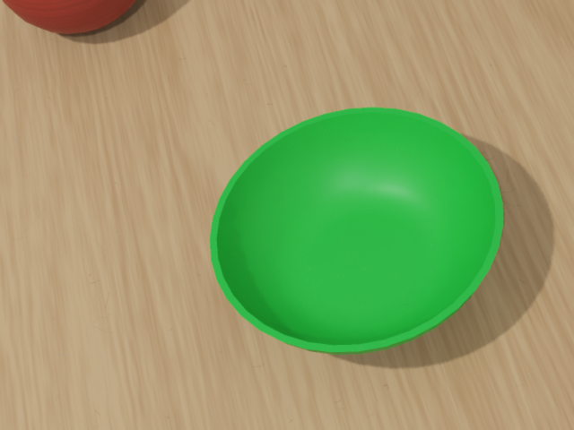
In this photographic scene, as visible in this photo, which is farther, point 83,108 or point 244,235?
point 83,108

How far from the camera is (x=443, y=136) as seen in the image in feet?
1.751

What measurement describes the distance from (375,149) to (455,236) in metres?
0.054

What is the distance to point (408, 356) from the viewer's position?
20.20 inches

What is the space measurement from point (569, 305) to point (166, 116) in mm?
215

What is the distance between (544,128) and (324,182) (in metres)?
0.100

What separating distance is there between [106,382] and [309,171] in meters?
0.125

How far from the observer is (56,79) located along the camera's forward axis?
644 mm

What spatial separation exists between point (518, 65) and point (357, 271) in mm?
130

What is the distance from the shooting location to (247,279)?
0.529 metres

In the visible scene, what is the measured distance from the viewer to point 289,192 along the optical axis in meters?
0.555

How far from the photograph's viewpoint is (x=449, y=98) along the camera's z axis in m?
0.585

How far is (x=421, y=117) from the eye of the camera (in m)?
0.539

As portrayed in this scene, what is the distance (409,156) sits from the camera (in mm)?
548

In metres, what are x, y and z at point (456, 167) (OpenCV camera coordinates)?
(0.070, -0.020, 0.534)

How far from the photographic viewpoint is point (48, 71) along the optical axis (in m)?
0.649

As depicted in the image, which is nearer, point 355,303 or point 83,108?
point 355,303

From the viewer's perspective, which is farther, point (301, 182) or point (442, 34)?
point (442, 34)

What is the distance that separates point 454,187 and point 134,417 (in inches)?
6.39

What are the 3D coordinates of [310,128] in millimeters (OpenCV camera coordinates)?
(10, -37, 550)

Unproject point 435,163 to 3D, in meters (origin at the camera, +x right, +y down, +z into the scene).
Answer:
(0.062, -0.022, 0.542)
